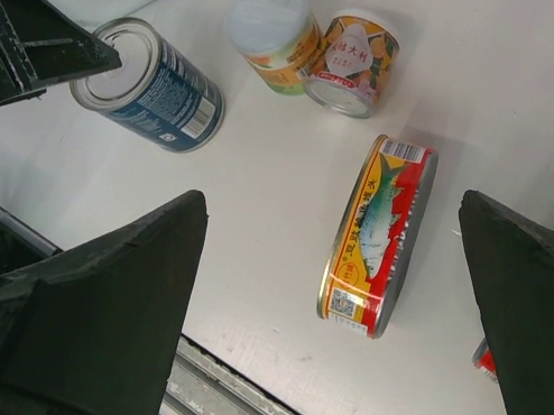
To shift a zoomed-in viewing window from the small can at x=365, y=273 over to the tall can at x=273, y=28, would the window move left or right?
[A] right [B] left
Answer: [B] left
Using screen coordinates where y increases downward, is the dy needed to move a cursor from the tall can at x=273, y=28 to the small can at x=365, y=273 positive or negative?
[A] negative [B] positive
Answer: [B] positive
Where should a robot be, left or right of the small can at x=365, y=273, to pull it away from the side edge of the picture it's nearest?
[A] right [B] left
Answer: [B] left
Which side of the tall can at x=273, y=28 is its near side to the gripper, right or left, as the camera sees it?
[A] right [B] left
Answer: [A] right
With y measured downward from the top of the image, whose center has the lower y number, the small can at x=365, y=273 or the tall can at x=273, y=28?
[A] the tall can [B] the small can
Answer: [A] the tall can
